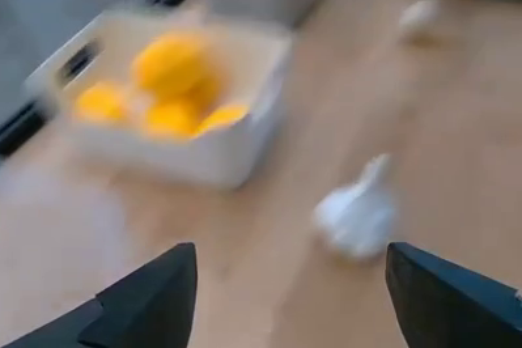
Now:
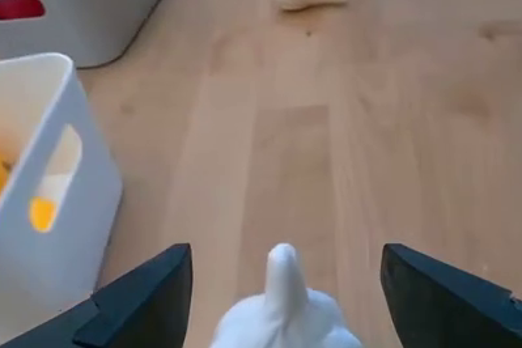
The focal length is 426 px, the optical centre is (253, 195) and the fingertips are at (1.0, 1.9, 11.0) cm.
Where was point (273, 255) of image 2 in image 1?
[373, 162]
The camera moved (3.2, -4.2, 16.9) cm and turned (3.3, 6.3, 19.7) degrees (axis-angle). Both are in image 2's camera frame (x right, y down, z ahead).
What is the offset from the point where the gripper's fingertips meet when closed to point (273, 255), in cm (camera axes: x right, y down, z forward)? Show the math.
Match in image 1: (373, 162)
Lens distortion: small
Corrected for the turn = (373, 162) rotated by (-3.3, -6.3, -19.7) degrees = (311, 157)
Disparity in y = 157 - 255 = -98 px
Pixels from centre = 157 - 195 = -38 px
Depth = (focal length · move down - pixels from centre · move ahead) / disparity = (426 · (-4.2) - (-38) · 16.9) / (-98) = (-1789.2 - (-642.2)) / (-98) = -1147 / (-98) = 11.7 cm
Right of the camera = (x - centre x) · depth / focal length = (273 - 253) · 11.7 / 426 = 0.5 cm
Down from the camera = (y - centre y) · depth / focal length = (255 - 195) · 11.7 / 426 = 1.6 cm
Offset = (right, down, depth) - fingertips = (0.5, 1.6, 11.7) - (1.0, 1.9, 11.0) = (-0.5, -0.3, 0.7) cm
Is that point where the fingertips would close? maybe
